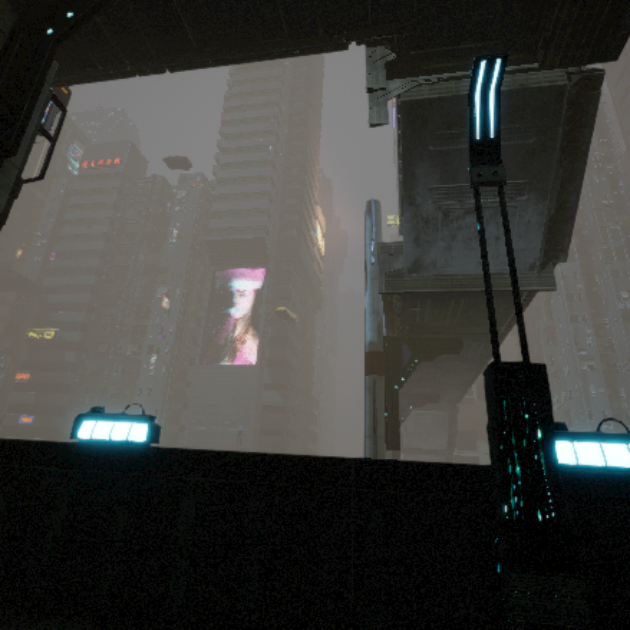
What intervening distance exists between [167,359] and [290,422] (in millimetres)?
19990

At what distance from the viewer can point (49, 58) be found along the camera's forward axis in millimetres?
7472

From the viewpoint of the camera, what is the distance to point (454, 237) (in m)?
14.7

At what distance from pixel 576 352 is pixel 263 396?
4027 centimetres

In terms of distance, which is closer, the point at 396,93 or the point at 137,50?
the point at 137,50

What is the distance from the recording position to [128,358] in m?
67.6

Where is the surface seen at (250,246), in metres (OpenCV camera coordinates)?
(-9.56, -10.21, 66.24)

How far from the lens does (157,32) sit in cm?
1006

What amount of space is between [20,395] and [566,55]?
246 feet

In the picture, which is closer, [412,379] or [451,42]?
[451,42]

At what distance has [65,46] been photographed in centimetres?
1050

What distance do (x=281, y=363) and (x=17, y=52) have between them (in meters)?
59.3

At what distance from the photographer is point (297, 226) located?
72.0 meters

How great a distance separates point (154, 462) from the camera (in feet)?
21.2

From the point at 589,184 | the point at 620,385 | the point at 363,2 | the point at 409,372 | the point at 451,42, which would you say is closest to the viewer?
the point at 363,2

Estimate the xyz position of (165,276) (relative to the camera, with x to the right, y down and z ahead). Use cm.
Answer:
(-2424, -640, 7312)

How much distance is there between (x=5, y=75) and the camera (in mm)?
7102

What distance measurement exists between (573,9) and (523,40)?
55.4 inches

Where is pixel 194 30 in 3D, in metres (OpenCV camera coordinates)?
(-2.82, -6.63, 10.00)

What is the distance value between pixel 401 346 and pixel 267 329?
152ft

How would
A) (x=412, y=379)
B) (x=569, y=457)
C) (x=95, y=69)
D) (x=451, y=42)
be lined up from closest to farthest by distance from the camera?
(x=569, y=457) < (x=451, y=42) < (x=95, y=69) < (x=412, y=379)

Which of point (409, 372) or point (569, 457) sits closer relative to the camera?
point (569, 457)

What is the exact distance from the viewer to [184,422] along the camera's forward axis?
64638 mm
